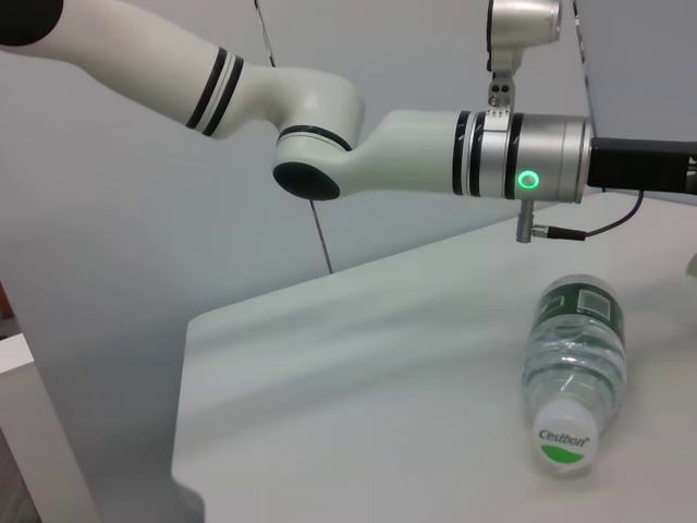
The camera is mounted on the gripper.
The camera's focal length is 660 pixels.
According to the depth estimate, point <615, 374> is 38.2 centimetres from the camera.
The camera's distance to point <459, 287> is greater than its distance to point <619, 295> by 12.2 centimetres.
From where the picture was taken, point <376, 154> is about 45.4 centimetres away.
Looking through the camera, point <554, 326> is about 41.1 centimetres away.
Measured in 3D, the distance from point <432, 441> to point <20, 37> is 36.3 centimetres.
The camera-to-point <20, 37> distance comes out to 41.1 centimetres.
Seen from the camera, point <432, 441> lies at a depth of 42.8 centimetres.
